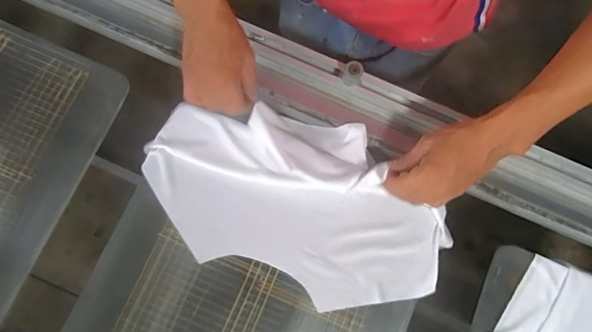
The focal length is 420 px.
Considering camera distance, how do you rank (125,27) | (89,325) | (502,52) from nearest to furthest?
(89,325) → (125,27) → (502,52)

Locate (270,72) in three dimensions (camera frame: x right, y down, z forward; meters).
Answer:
(-0.037, -0.134, 0.595)

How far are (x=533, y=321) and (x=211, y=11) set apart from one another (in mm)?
556

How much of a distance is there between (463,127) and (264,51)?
0.962 ft

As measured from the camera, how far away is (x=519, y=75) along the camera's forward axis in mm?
1459

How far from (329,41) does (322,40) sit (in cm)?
1.3

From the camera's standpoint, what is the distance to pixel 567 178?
0.579 m

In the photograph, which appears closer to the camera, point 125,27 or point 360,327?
point 360,327

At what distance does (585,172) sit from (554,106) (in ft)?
0.738

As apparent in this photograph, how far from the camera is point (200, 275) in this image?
54.3 centimetres

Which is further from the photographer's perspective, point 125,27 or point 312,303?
point 125,27

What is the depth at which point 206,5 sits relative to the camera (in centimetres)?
45.9

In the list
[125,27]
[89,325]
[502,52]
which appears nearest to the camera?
[89,325]

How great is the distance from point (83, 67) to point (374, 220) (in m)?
0.449

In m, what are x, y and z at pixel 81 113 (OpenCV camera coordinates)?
(-0.291, -0.071, 0.568)

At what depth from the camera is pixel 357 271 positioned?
55.0cm

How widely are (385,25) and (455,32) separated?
0.092 m

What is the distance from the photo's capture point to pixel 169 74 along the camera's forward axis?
1475 mm

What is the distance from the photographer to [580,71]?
39.8 centimetres

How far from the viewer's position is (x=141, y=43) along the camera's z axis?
596mm

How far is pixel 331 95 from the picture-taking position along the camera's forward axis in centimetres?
59.9

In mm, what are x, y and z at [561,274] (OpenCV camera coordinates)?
(353, 145, 557)
